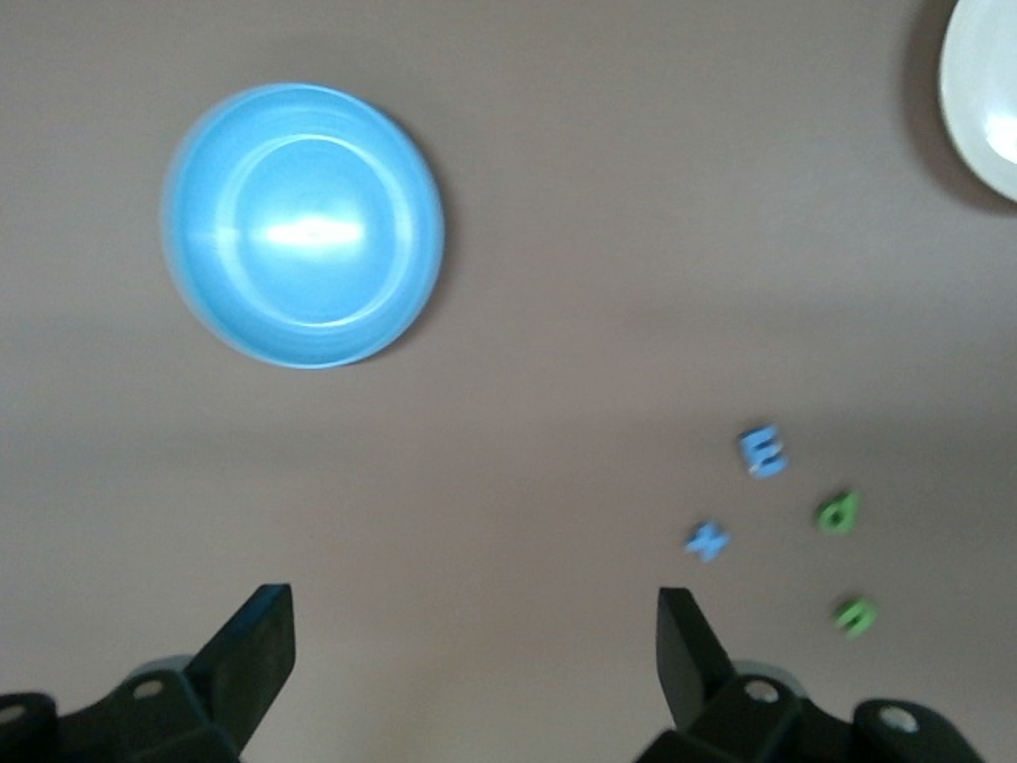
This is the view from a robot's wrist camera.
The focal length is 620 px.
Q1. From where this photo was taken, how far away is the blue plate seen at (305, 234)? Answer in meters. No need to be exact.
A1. 0.46

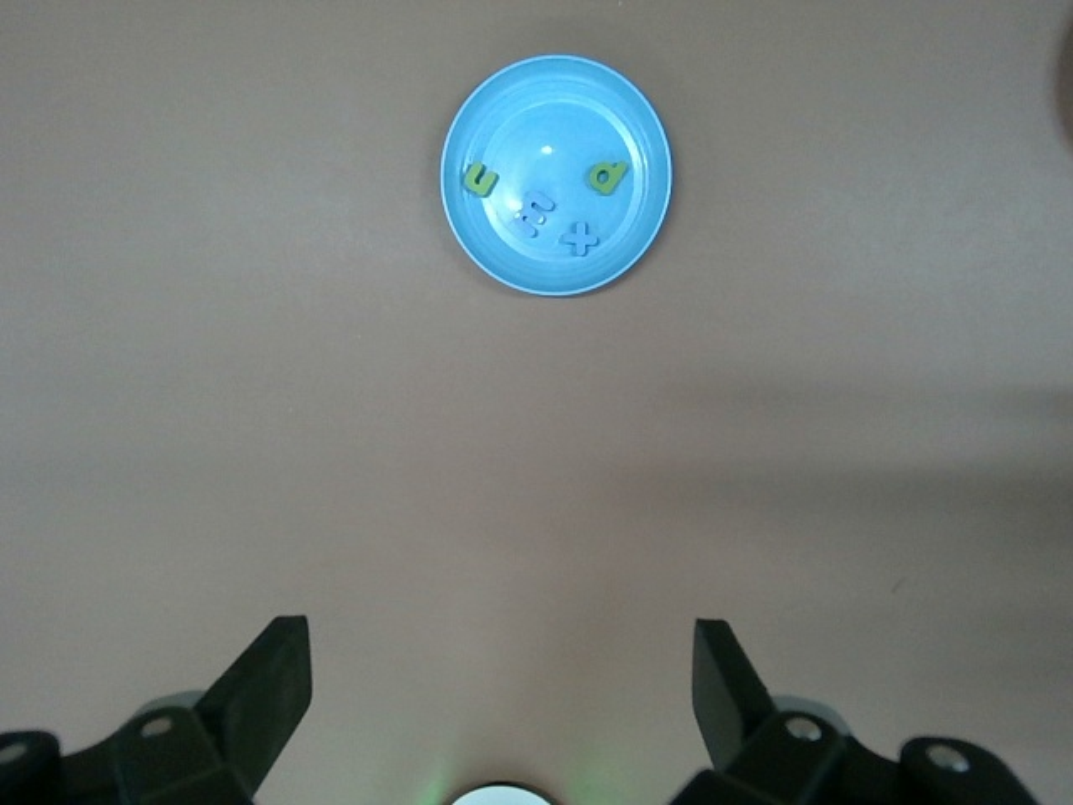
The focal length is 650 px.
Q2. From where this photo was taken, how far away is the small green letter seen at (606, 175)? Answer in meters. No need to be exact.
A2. 0.57

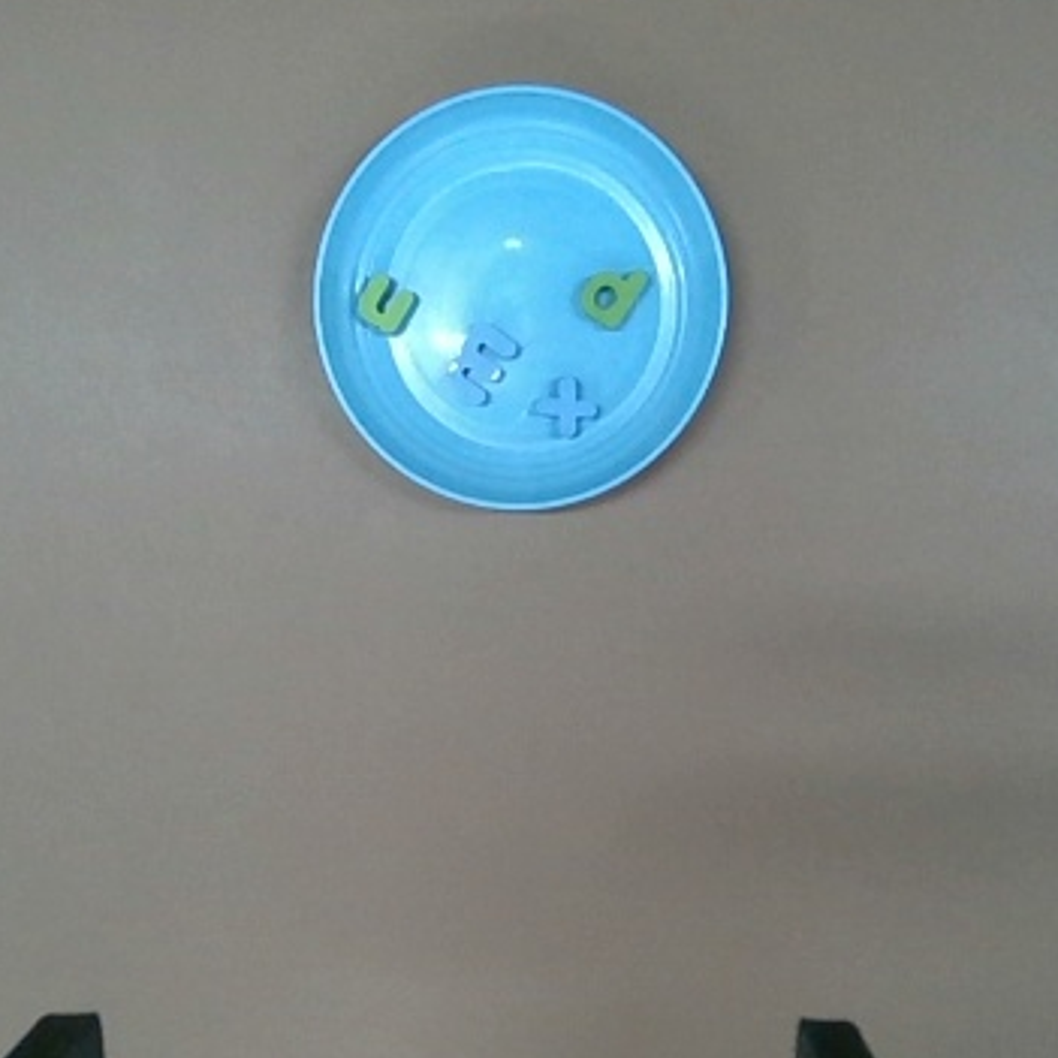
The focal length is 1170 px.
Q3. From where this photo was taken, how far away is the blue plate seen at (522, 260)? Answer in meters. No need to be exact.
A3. 0.58

